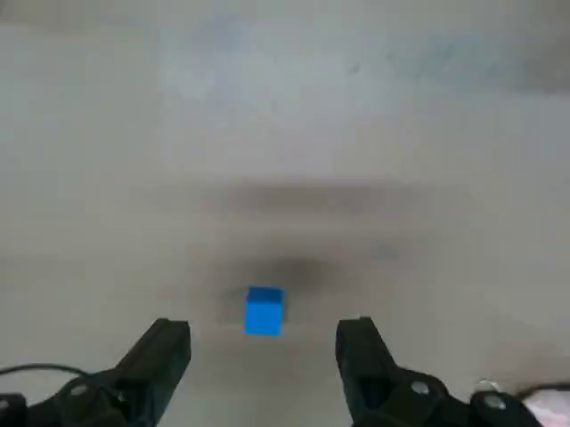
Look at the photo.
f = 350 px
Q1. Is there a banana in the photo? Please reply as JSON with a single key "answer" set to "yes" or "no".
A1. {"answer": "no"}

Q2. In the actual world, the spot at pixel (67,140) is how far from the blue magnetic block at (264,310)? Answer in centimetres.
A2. 25.3

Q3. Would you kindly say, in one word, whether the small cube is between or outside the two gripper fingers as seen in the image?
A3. Between

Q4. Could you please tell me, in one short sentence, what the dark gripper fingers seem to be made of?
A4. They seem to be made of black plastic or metal.

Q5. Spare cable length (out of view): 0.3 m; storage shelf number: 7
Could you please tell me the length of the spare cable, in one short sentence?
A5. The spare cable is 0.3 m long.

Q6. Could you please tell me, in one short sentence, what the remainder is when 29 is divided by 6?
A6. The remainder is 5.

